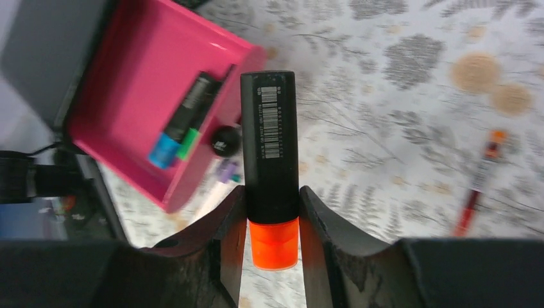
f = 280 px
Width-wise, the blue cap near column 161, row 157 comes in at 24 millimeters.
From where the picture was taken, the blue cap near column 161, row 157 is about 279 millimeters away.
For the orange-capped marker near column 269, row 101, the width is 25 millimeters.
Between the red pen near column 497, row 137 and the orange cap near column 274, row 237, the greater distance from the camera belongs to the red pen.
